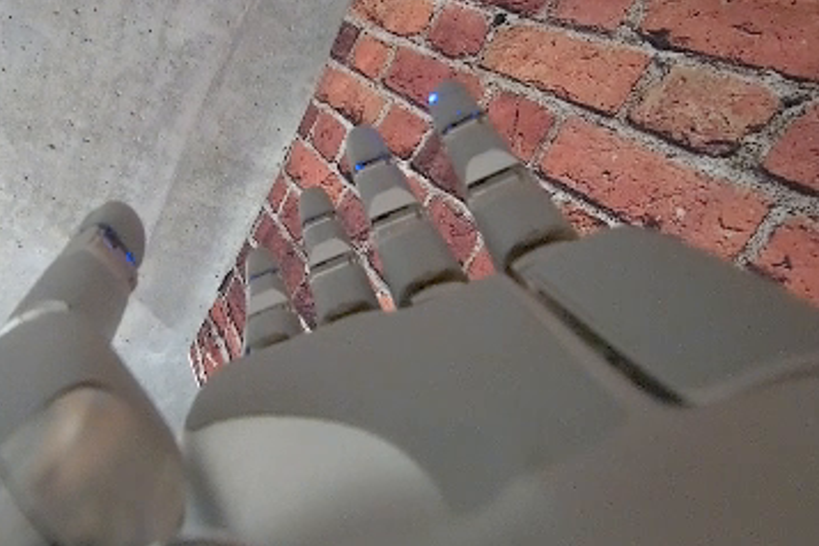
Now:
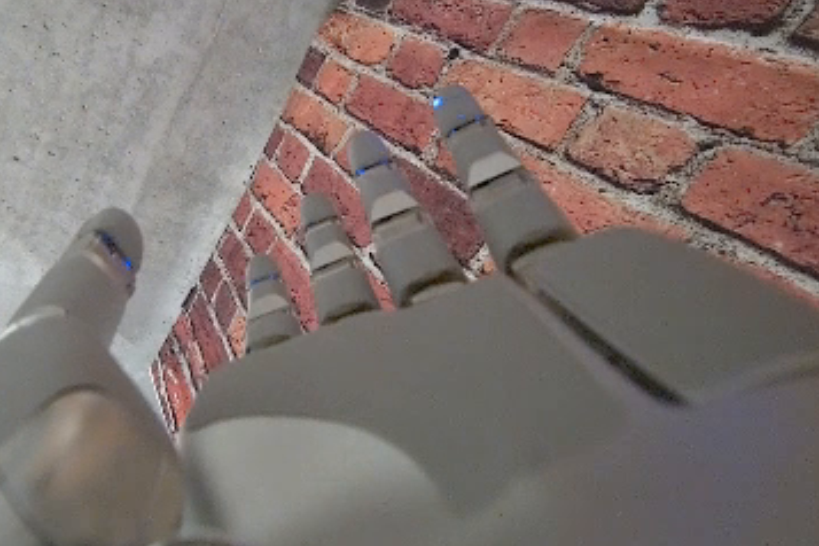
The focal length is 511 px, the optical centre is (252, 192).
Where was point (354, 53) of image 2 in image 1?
[391, 25]
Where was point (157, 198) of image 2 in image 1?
[190, 182]
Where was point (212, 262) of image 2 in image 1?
[247, 245]
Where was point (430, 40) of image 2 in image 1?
[472, 6]
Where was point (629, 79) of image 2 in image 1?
[700, 34]
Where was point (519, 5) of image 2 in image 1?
out of view
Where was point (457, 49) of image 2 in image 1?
[503, 14]
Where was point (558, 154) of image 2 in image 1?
[619, 120]
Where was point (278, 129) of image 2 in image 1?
[312, 108]
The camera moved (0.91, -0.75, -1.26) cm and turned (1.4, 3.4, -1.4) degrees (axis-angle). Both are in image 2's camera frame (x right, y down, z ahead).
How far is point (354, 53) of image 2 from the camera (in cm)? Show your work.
Match in image 1: (391, 25)
Lens distortion: small, but non-square pixels can throw off triangulation
Estimated depth ≈ 81.3 cm
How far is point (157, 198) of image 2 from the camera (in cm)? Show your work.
Match in image 1: (190, 182)
Lens distortion: small
Without the rotation = (190, 182) rotated by (-1.4, -3.4, 1.4) degrees = (159, 193)
Shift in y = 193 − 198 = -5 px, too small to triangulate
Estimated depth ≈ 94.9 cm
